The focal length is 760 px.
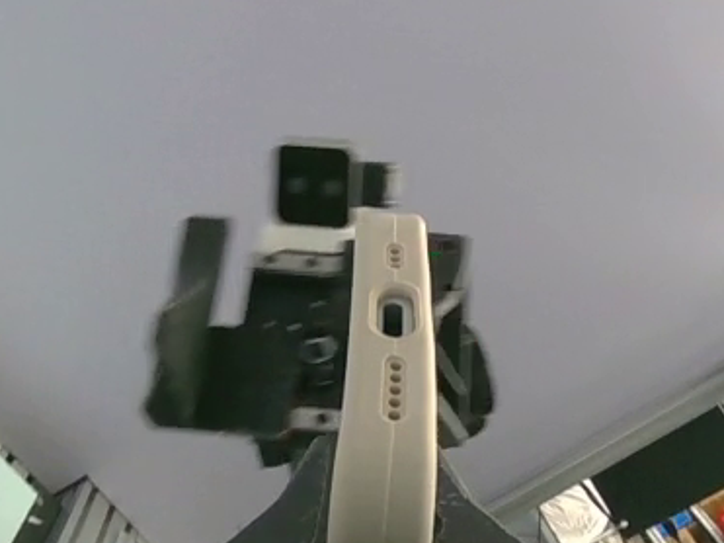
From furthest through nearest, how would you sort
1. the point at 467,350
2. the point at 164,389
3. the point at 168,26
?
the point at 168,26 > the point at 467,350 > the point at 164,389

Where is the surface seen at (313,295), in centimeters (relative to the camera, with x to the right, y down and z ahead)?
(-2.4, 1.3, 38.1)

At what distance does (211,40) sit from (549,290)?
43.0cm

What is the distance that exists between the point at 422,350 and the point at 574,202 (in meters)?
0.735

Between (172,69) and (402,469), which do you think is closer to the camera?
(402,469)

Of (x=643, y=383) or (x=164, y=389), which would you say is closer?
(x=164, y=389)

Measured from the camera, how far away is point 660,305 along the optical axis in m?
0.857

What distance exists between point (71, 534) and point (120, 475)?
10.0 centimetres

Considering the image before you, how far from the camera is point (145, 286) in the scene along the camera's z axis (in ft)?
2.612

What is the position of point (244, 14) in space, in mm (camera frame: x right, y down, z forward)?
(-107, -234, 734)

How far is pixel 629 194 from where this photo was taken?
814 mm

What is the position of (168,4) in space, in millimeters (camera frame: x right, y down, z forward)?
(-175, -240, 726)

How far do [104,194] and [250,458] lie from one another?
329 mm

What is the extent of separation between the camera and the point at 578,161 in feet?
2.625

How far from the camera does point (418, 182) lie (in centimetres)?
79.2

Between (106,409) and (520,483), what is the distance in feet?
1.613

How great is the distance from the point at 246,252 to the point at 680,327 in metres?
0.499

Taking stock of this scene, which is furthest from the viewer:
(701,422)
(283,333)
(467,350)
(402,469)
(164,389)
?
(701,422)

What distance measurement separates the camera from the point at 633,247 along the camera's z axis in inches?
32.79

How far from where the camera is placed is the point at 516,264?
0.826 metres

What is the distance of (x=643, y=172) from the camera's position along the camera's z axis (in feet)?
2.657

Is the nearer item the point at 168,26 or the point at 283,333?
the point at 283,333

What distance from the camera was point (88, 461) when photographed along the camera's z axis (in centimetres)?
84.4
